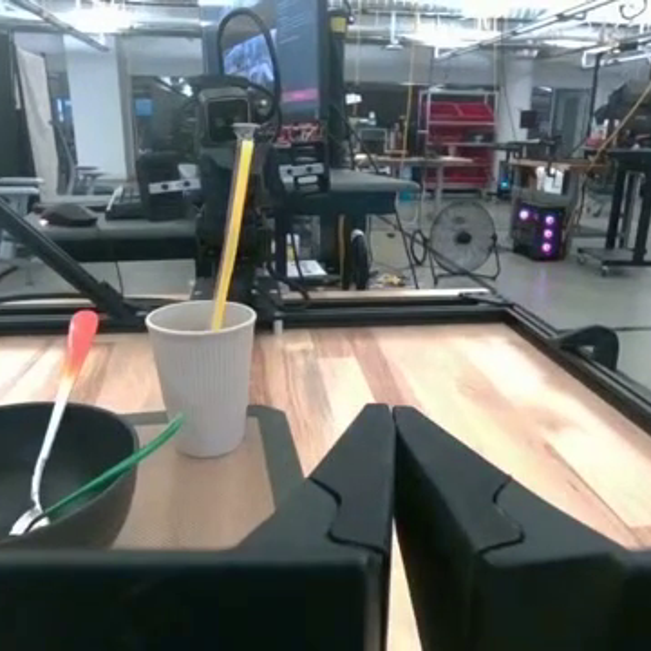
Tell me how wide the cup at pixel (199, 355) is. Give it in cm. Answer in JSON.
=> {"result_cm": 6.5}
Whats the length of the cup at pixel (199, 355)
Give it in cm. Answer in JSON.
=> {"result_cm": 12.4}
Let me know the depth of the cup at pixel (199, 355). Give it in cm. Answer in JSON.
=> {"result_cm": 41.7}
